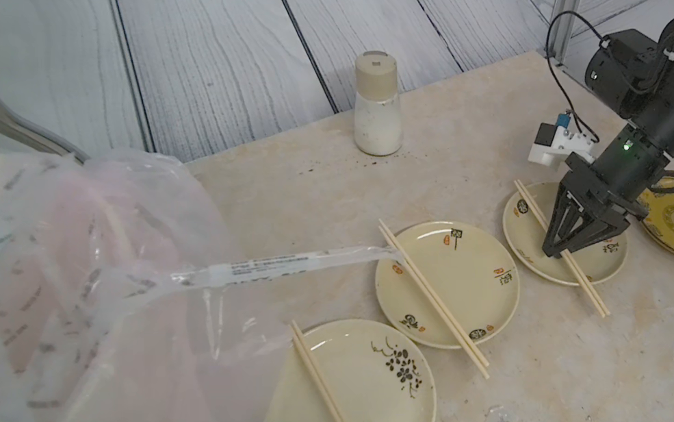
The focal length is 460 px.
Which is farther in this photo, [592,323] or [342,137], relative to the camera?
[342,137]

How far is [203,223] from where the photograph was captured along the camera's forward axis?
264 mm

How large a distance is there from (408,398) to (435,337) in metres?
0.059

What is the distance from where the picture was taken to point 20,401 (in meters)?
0.179

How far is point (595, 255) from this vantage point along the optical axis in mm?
467

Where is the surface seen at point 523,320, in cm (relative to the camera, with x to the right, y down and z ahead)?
(18.9, 10.5, 43.5)

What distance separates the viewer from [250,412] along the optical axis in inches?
9.91

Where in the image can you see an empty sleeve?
(291, 261)

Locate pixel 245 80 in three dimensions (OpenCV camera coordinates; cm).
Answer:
(-9.9, -14.5, 60.7)

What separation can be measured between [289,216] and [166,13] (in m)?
0.226

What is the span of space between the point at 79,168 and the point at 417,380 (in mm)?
286

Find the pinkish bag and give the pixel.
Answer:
[7, 283]

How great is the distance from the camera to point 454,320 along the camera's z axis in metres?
0.419

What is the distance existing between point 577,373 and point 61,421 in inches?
15.32

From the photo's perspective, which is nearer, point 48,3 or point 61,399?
point 61,399

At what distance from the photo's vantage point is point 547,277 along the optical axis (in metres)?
0.451

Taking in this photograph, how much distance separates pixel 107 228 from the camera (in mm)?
223

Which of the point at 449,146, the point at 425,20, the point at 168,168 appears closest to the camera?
the point at 168,168

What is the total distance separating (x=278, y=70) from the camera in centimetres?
61.9
